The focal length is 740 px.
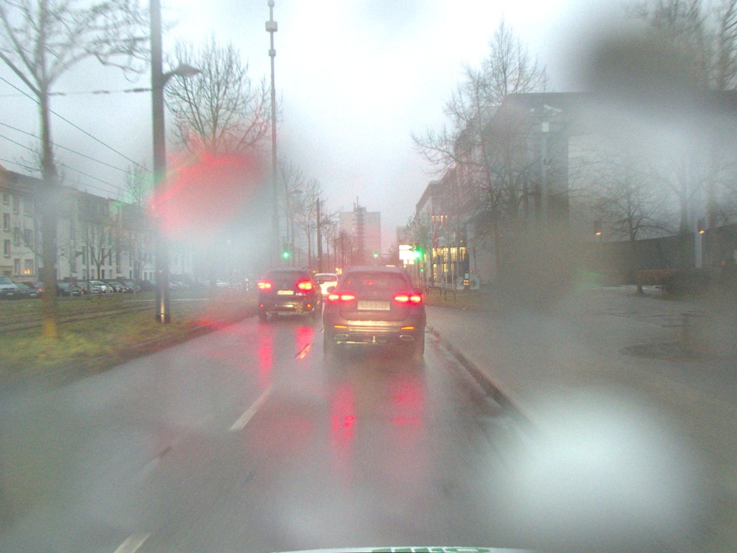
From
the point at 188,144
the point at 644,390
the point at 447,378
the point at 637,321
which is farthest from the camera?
the point at 188,144

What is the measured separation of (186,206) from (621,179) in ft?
146

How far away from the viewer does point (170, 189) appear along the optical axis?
62.1ft

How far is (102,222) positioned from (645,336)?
237ft

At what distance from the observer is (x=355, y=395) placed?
1255 cm

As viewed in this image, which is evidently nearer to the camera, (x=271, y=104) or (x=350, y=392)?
(x=350, y=392)

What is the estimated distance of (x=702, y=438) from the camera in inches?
256

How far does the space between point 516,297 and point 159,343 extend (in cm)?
1928

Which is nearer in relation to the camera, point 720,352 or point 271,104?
point 720,352

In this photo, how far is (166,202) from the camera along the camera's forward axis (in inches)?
744

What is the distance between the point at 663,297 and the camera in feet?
103

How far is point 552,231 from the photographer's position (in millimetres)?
28018

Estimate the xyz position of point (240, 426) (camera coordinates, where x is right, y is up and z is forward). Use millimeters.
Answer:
(-1285, -1428, 7518)

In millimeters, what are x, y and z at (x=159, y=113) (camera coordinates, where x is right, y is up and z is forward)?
(-5239, 3890, 18799)

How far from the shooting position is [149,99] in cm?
1860

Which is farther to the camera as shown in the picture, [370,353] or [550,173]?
[550,173]

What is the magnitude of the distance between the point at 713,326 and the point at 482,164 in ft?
63.4

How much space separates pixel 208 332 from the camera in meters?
18.8

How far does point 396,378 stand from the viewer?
12624mm

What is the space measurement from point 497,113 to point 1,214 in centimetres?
6222

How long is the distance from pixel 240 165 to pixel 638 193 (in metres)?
19.4

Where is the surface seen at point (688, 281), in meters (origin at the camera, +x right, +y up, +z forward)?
(13.53, -0.20, 31.02)

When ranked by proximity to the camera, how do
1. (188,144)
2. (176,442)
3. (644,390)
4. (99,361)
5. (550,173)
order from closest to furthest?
(176,442), (644,390), (99,361), (188,144), (550,173)
